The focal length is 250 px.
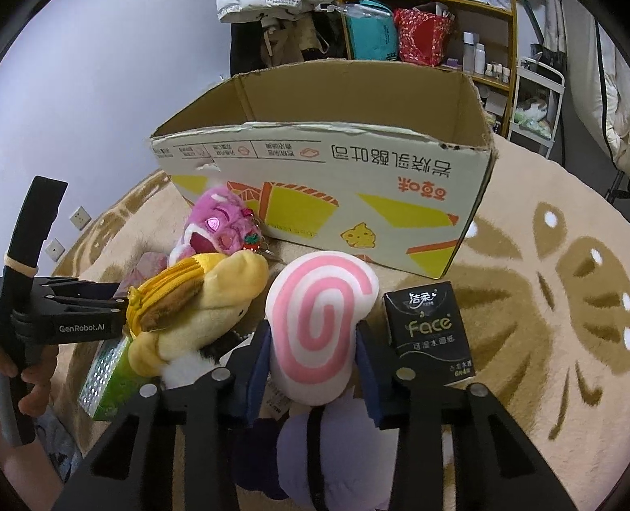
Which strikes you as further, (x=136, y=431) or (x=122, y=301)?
(x=122, y=301)

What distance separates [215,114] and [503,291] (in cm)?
31.5

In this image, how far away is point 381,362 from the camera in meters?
0.08

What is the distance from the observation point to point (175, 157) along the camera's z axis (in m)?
0.17

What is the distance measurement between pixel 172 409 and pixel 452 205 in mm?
144

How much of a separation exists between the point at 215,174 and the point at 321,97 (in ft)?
0.47

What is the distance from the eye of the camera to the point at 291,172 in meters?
0.14

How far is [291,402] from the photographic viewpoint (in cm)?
13.1

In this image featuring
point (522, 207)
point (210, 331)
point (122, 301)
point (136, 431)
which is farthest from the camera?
point (522, 207)

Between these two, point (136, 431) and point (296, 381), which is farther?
point (296, 381)

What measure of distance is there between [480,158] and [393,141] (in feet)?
0.13

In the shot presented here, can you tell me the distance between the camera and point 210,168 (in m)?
0.16

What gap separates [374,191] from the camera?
124mm

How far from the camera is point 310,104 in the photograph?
0.772ft

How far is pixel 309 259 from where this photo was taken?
0.13 meters

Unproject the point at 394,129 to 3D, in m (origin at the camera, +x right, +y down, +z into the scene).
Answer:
(0.033, -0.053, 0.090)

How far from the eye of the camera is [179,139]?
0.14 meters

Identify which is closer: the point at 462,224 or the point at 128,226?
the point at 462,224

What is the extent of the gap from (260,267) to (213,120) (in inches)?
7.21

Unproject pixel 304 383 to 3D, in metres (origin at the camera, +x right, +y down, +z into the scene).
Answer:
(-0.005, 0.058, 0.102)

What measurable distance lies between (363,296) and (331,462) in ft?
0.27

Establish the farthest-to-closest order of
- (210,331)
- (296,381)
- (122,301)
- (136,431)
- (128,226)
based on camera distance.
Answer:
(128,226) → (122,301) → (210,331) → (296,381) → (136,431)

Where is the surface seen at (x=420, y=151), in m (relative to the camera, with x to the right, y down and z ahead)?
(0.045, -0.044, 0.093)
